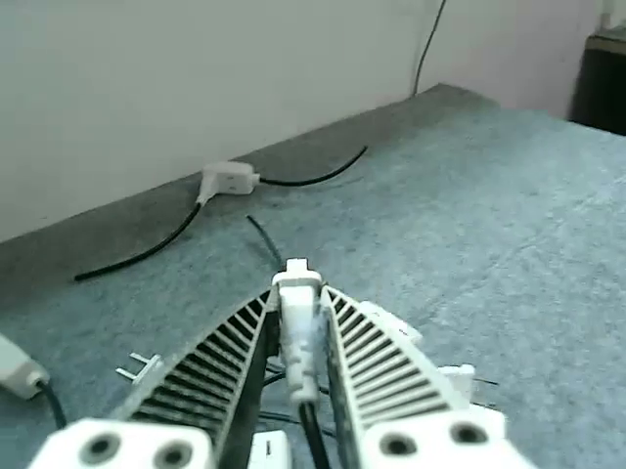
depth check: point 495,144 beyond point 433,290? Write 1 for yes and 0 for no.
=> 1
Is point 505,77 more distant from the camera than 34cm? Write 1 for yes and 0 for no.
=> 1
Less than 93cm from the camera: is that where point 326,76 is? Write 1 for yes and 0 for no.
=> 1
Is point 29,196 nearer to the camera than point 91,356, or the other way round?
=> point 91,356
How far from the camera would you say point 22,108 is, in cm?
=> 35
